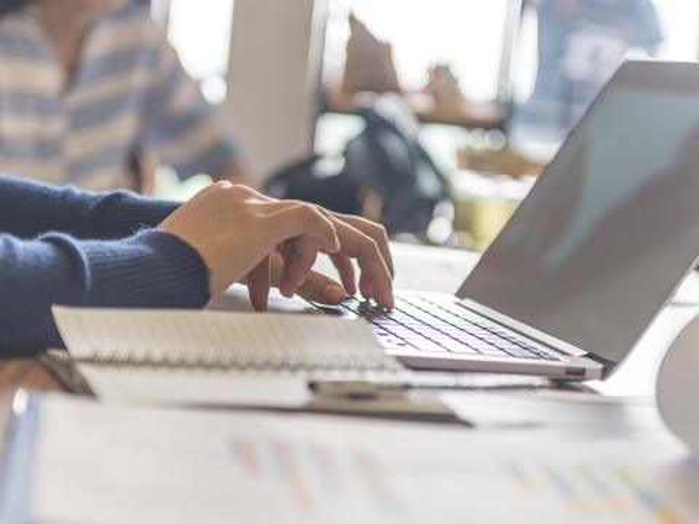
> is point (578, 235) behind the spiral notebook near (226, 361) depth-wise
yes
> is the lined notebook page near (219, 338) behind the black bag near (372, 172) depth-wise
no
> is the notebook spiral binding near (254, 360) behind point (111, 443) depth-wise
yes
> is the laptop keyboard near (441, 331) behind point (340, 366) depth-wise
yes
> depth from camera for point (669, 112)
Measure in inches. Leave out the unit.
31.5
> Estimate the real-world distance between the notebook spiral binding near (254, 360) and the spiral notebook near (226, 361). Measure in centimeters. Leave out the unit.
1.5
